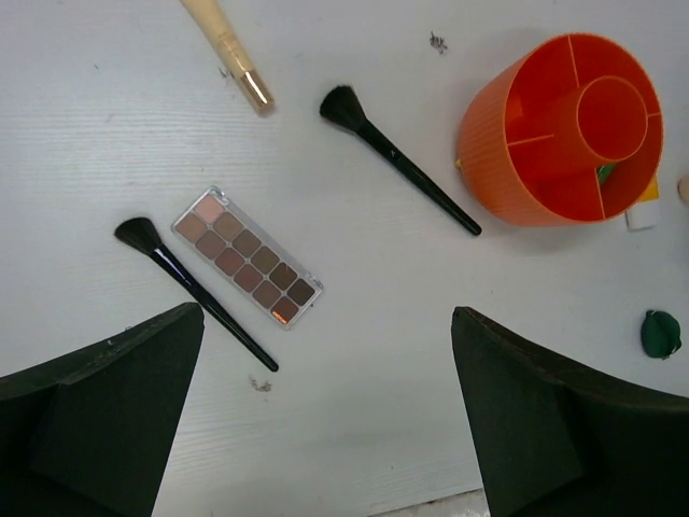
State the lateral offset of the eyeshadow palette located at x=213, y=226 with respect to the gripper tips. It comes to 10.1 cm to the left.
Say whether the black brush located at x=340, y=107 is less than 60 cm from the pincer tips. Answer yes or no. Yes.
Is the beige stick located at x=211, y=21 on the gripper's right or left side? Should be left.
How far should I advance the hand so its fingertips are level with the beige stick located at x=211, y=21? The beige stick located at x=211, y=21 is 28.9 cm ahead.
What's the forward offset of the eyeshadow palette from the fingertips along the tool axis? It's 16.5 cm.
